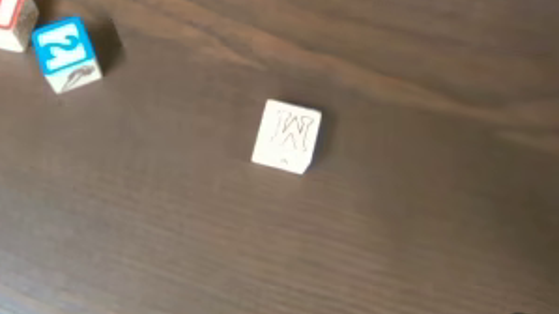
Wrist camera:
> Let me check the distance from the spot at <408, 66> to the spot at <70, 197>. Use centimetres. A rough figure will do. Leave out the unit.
22
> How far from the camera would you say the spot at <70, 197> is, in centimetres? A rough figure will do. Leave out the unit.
34
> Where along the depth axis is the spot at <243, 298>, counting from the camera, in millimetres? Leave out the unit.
334
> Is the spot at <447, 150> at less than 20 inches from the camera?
yep
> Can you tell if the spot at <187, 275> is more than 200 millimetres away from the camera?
yep
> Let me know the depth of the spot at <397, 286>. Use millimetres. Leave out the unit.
346
